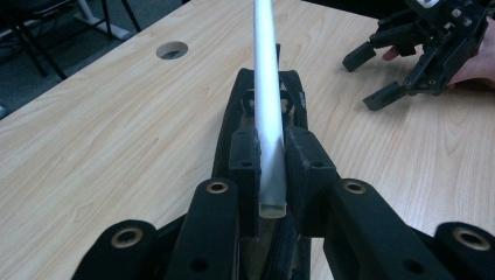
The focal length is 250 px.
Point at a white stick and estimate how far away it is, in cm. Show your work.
Position in the image: (269, 111)
Edges: (255, 109), (281, 108)
Size in pixels = √((281 − 255)² + (109 − 108)²) = 26 px
True size ≈ 1.2 cm
Depth = focal length × true size ÷ size in pixels = 250 × 1.2 ÷ 26 = 11.5 cm
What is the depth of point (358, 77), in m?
0.34
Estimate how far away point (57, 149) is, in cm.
28.2
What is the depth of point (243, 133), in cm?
9.9
